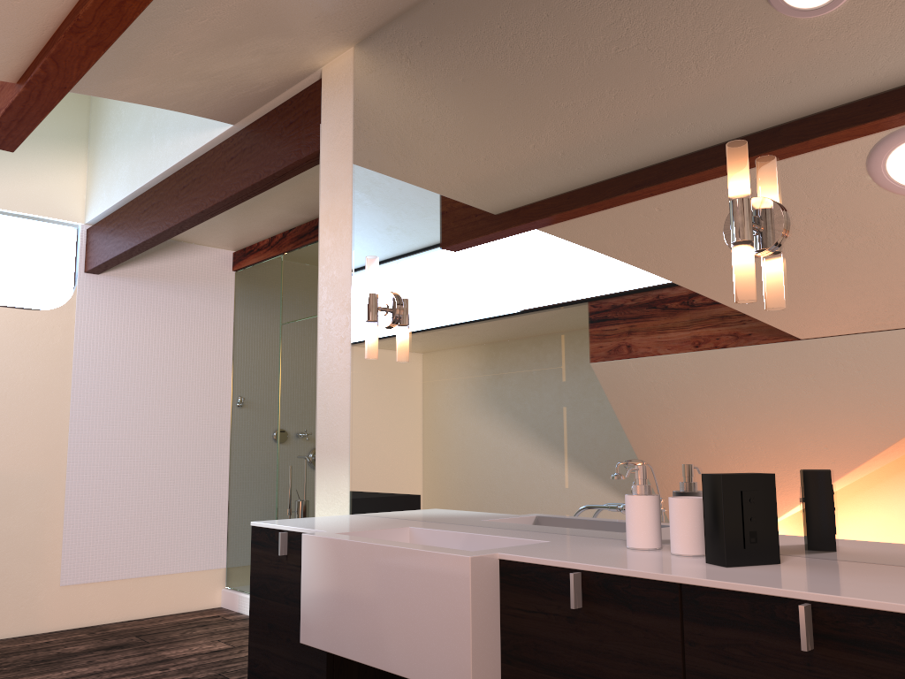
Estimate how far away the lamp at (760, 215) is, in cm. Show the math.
Endpoints: (747, 141), (741, 303)
Real size ≈ 32.9 cm
Size in the image = √((747 - 741)² + (303 - 141)²) = 162 px
Focal length ≈ 780 px
Depth = focal length × real size / size in the image = 780 × 32.9 / 162 = 158.4 cm
